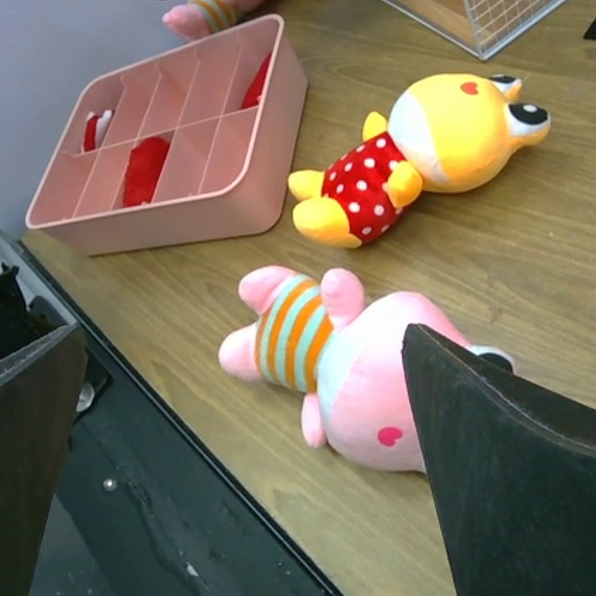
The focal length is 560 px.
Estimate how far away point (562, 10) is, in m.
0.508
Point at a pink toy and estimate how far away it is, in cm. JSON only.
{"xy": [314, 343], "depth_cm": 38.5}
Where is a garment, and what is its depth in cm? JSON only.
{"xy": [356, 177], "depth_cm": 44.4}
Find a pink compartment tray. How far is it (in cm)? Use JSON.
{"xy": [221, 138], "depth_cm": 56.3}
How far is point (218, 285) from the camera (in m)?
0.554
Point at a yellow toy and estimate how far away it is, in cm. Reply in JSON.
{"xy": [456, 126], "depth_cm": 39.9}
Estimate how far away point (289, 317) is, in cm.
40.2
